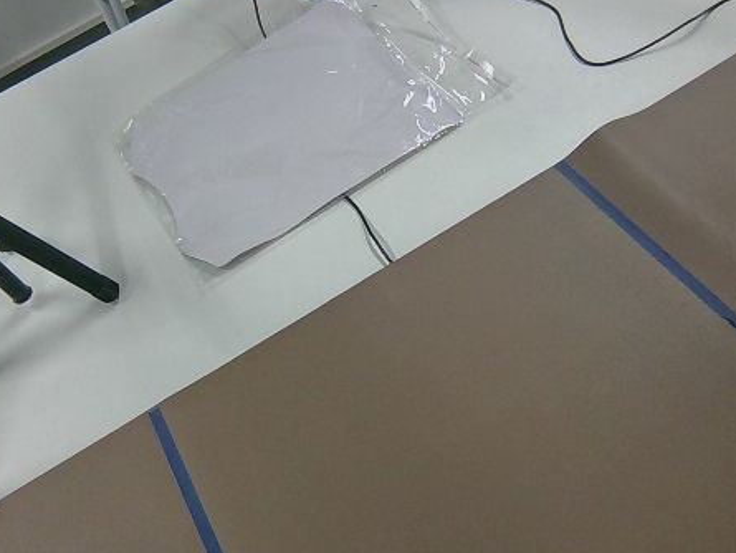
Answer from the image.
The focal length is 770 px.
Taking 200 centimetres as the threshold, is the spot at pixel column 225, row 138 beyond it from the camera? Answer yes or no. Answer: No
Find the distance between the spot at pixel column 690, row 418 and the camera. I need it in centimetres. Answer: 51.6 centimetres
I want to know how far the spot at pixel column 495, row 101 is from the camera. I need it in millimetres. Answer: 880 millimetres
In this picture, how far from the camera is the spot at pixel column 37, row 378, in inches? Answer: 31.0 inches
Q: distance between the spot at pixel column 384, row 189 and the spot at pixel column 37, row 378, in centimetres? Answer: 41.1 centimetres
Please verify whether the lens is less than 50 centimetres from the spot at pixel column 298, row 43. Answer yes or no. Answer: No
